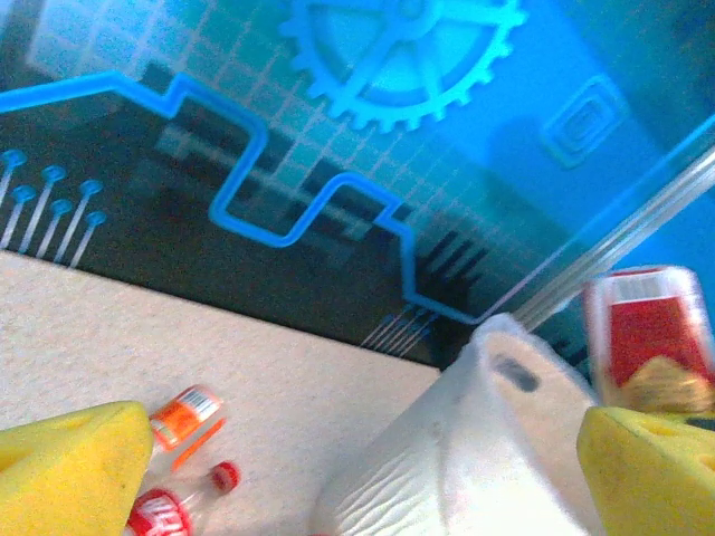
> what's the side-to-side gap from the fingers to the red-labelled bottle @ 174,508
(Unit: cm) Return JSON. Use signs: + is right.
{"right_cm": -16.2}
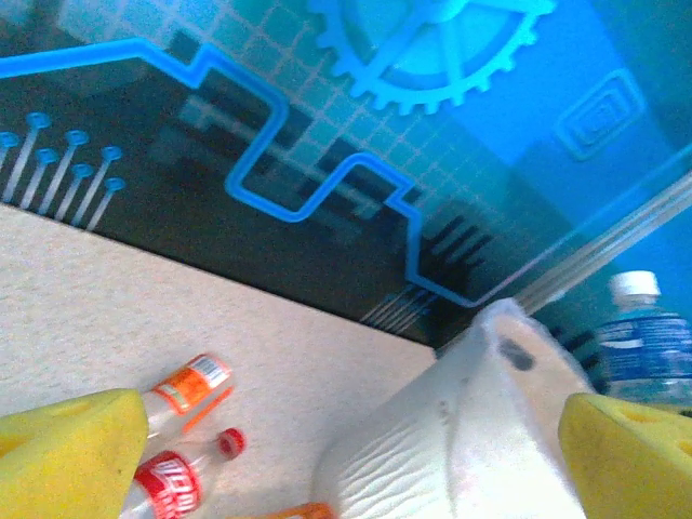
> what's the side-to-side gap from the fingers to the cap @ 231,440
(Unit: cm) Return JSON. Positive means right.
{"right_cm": -12.7}
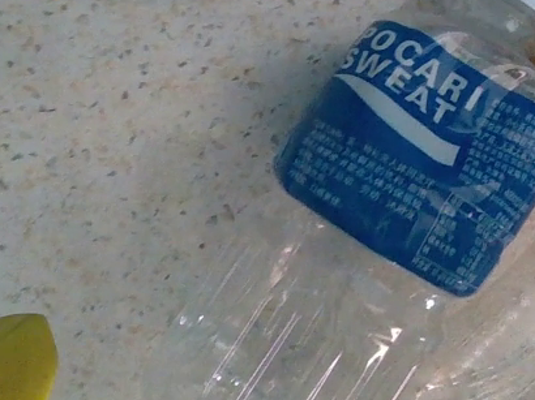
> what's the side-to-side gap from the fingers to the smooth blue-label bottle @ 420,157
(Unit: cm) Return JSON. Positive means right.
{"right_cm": 2.5}
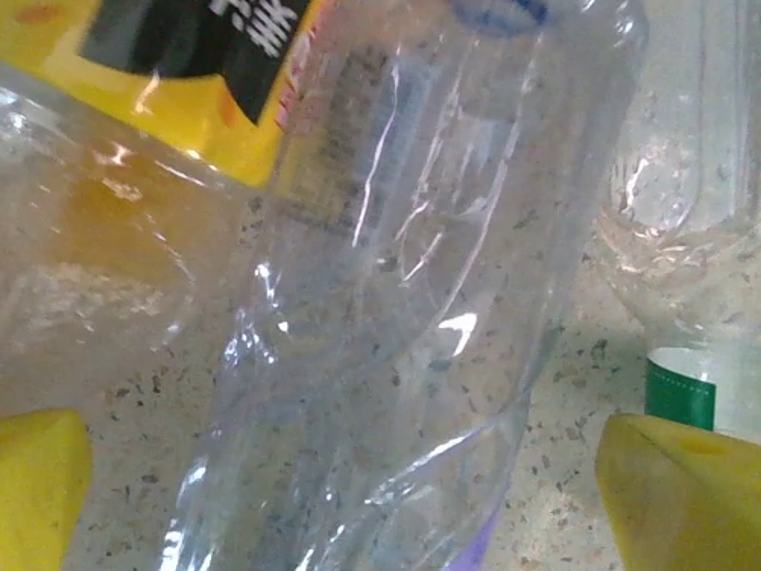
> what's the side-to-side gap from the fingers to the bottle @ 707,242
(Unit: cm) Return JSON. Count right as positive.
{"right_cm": 8.8}
